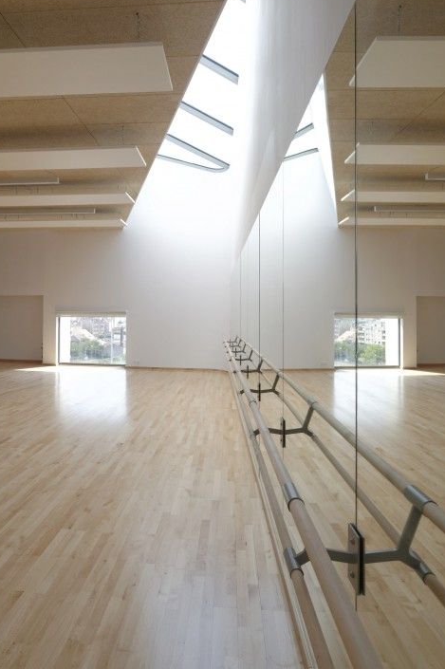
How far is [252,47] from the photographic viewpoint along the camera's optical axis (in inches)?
260

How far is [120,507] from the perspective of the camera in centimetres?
425

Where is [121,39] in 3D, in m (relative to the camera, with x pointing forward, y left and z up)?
(4.53, 0.77, 2.25)

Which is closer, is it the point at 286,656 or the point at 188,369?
the point at 286,656

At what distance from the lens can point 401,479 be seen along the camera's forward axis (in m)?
0.97

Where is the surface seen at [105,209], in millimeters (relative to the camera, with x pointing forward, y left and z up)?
(12287, 2387, 2562)

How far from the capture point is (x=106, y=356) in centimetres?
1492

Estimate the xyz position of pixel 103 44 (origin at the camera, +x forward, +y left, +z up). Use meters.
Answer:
(4.36, 0.87, 2.13)

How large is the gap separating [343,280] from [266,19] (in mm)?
4337

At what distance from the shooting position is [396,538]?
39.4 inches

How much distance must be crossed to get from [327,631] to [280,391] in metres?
1.23

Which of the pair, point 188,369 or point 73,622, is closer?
point 73,622

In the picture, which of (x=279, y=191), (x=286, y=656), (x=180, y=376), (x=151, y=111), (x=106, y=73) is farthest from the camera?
(x=180, y=376)

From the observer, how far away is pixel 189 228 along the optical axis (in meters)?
14.4

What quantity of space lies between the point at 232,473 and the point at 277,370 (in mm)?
2106

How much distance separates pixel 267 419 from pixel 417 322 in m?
2.52

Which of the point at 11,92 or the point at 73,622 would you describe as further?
the point at 11,92

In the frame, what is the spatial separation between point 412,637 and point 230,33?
937 centimetres

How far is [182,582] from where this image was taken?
310 cm

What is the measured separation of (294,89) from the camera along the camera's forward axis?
9.94ft

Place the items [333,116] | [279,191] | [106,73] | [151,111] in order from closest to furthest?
[333,116] < [279,191] < [106,73] < [151,111]

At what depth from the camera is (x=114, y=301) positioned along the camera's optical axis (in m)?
14.6

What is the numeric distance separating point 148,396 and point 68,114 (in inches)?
198
